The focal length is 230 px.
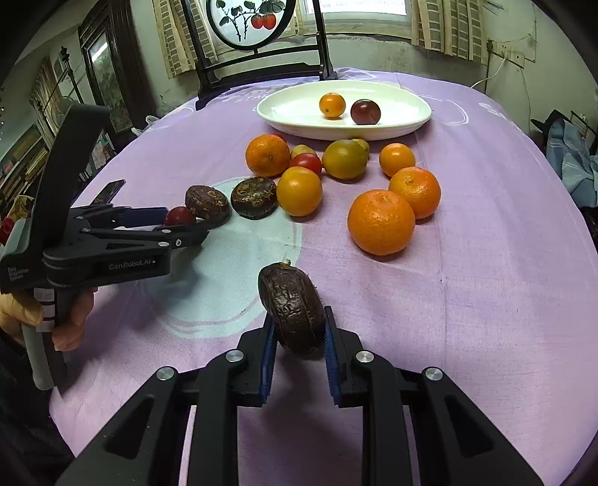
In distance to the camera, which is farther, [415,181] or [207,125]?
[207,125]

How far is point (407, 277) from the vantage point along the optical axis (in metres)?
0.140

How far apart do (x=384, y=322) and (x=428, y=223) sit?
0.092 m

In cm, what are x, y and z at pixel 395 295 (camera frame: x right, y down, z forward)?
(5.9, 2.6, 13.4)

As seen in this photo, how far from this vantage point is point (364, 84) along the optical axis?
1.088 ft

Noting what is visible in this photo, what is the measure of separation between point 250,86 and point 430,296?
0.642 meters

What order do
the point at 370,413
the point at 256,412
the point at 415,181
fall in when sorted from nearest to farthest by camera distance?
the point at 370,413
the point at 256,412
the point at 415,181

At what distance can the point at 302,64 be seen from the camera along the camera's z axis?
1.340 ft

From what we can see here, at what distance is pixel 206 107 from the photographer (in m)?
0.479

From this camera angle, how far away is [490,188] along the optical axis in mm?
169

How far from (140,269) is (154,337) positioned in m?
0.061

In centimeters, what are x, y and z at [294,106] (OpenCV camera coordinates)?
(-1.0, -24.9, 33.1)

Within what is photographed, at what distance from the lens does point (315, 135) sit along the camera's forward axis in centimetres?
23.0

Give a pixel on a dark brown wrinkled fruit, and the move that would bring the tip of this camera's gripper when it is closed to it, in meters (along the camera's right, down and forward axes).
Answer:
(293,312), offset (-0.004, -0.013, -0.038)

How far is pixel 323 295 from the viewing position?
0.143 m

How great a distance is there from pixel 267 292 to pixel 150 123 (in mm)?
1395

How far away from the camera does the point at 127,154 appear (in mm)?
388

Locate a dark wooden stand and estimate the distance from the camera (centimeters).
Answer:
(257, 71), 44.6 centimeters
